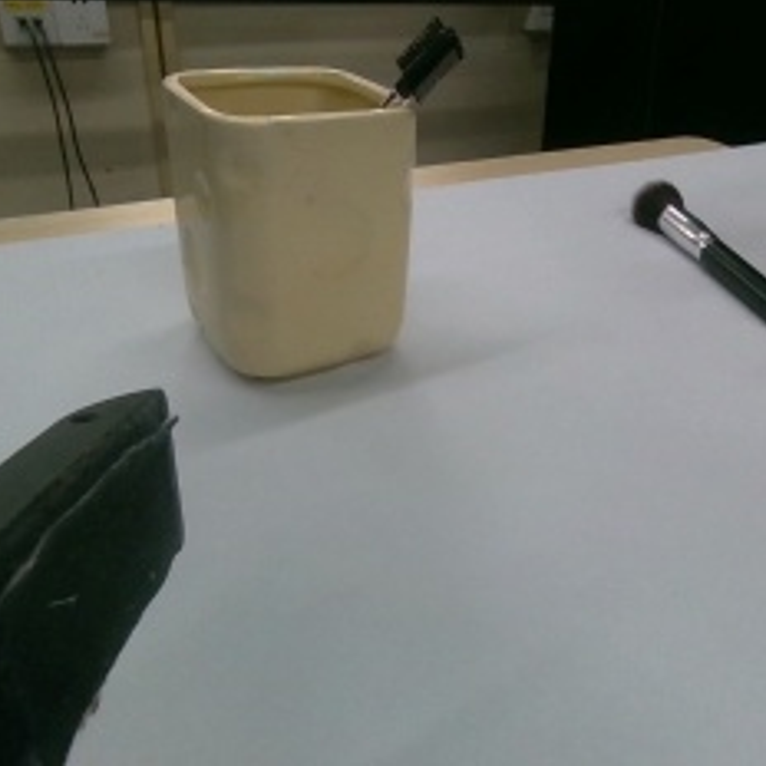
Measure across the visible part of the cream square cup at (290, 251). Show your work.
Physical size: about 13.4 cm
Edges: (290, 67), (290, 374)
Size in the image = 374 - 67 = 307 px
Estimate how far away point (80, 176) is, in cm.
136.5
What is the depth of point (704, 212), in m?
0.514
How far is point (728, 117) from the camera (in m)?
1.379
